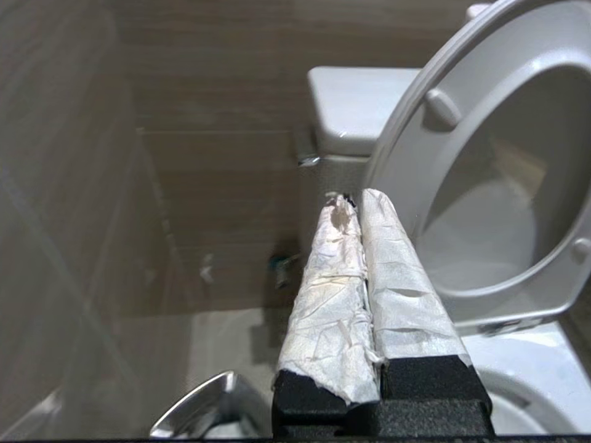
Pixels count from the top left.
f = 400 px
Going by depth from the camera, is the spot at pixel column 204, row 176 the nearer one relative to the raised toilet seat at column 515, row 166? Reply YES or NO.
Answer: NO
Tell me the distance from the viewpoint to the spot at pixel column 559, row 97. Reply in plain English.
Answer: The spot at pixel column 559, row 97 sits 39 cm from the camera.
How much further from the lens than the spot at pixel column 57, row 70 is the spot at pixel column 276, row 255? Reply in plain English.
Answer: With the spot at pixel column 57, row 70 set to zero depth, the spot at pixel column 276, row 255 sits at 54 cm.
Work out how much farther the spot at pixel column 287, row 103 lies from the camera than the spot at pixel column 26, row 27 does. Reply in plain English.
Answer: Subtracting the depth of the spot at pixel column 26, row 27 from that of the spot at pixel column 287, row 103 gives 32 cm.
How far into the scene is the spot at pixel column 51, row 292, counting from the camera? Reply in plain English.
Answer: Relative to the camera, the spot at pixel column 51, row 292 sits at a depth of 40 cm.
